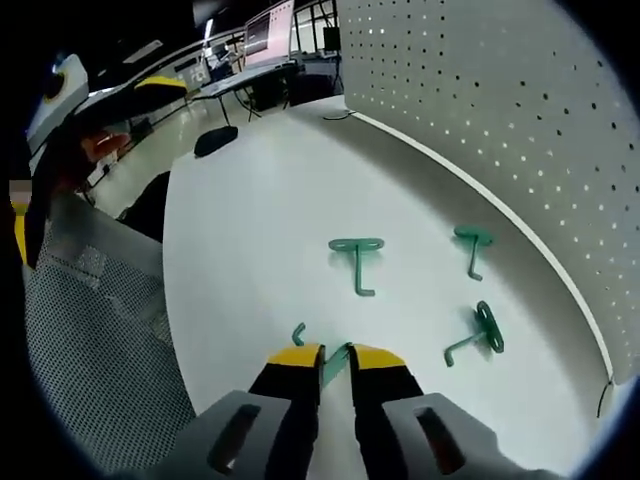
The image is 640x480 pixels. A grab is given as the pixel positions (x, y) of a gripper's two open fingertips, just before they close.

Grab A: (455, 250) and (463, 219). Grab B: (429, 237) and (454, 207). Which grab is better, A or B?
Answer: A

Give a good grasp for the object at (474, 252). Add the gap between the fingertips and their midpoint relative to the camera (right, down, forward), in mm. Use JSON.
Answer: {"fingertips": [[450, 252], [471, 219]], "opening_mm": 57, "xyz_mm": [124, -11, 176]}

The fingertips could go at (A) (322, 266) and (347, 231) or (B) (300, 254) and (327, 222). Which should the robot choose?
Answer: A

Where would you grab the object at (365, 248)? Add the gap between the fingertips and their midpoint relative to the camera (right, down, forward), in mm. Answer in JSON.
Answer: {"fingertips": [[316, 258], [395, 257]], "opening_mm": 65, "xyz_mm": [19, 10, 170]}

